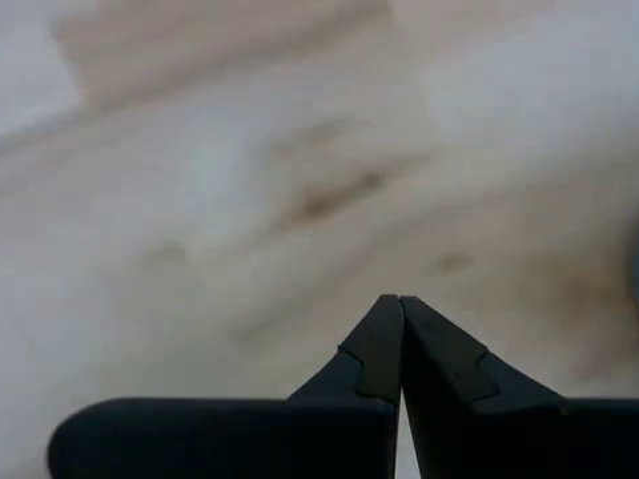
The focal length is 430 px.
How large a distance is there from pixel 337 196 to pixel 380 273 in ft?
0.09

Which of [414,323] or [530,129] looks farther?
[530,129]

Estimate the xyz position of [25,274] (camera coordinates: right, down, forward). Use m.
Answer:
(-0.083, 0.010, 0.129)

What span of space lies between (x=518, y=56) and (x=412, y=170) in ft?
0.16

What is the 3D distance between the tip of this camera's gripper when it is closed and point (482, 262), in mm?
48

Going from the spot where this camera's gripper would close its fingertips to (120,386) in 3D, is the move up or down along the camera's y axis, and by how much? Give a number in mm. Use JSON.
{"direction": "down", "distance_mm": 25}

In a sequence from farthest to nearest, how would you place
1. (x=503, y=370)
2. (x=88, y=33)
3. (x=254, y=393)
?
(x=254, y=393) → (x=88, y=33) → (x=503, y=370)

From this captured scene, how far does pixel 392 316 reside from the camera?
0.09 meters

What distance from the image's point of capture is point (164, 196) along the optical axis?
128 millimetres

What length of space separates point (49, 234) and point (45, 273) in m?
0.01

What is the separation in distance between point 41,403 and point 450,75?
0.16 metres

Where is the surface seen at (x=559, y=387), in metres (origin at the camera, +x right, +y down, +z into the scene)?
(0.089, 0.055, 0.151)

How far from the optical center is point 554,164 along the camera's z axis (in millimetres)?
134

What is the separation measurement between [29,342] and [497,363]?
131mm

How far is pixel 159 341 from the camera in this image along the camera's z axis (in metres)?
0.14

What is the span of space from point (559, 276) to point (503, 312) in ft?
0.08

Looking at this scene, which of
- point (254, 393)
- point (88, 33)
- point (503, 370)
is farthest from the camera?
point (254, 393)

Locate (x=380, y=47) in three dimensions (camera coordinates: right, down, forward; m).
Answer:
(0.018, -0.055, 0.123)

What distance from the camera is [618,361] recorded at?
150 millimetres

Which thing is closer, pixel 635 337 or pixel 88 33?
pixel 88 33

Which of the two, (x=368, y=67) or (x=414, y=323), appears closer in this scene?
(x=414, y=323)

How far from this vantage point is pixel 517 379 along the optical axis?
62 mm

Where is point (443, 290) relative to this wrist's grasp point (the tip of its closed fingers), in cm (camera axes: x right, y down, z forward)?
(2.1, -0.3, 3.2)

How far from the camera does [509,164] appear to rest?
0.13m

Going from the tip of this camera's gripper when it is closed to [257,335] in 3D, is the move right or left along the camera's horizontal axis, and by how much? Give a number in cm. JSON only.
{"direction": "left", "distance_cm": 3.9}

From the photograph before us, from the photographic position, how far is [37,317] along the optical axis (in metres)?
0.13

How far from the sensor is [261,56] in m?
0.12
